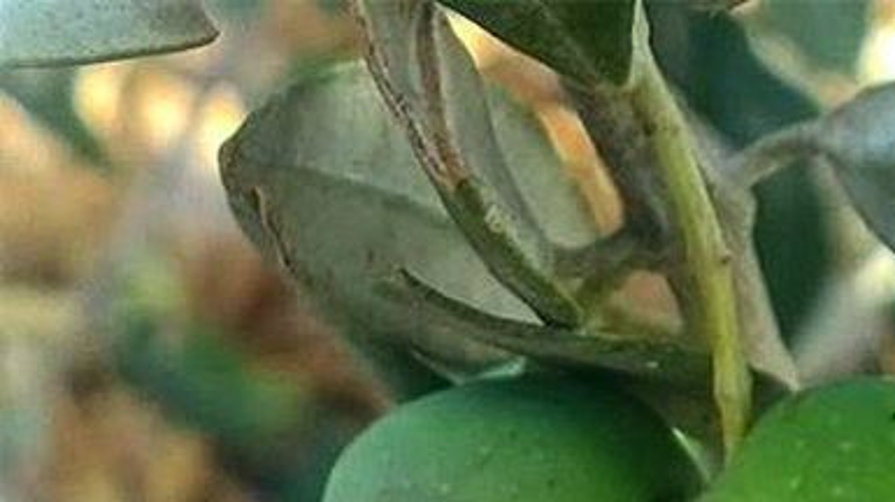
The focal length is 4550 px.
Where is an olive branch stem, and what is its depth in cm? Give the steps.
Pixel: (696, 245)
Edge pixels: (645, 36), (738, 445)
Apparent span = √((738 − 645)² + (445 − 36)²) = 419 px
Physical span ≈ 2.0 cm
Depth = focal length × physical span ÷ apparent span = 4550 × 2.0 ÷ 419 = 21.7 cm
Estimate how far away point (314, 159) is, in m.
0.223
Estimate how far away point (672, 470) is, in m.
0.223
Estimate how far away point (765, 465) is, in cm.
21.2
